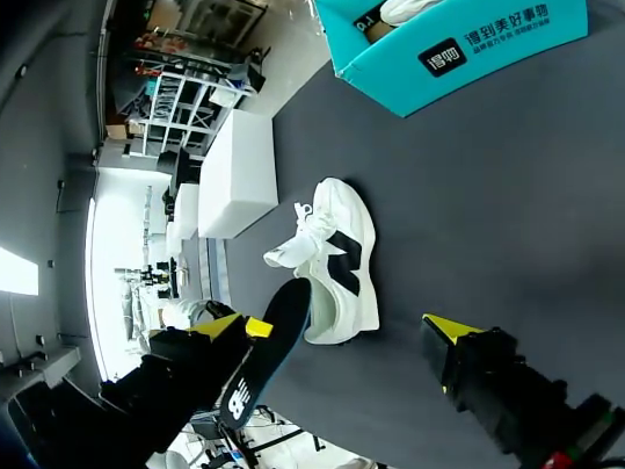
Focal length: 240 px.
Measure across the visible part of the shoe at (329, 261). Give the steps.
Physical size ≈ 24.5 cm
Opposite edges: (301, 204), (364, 329)
Size in the image = √((364 − 301)² + (329 − 204)²) = 140 px
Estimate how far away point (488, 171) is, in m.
0.273
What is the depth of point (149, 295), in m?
3.133
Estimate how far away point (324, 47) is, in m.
1.866
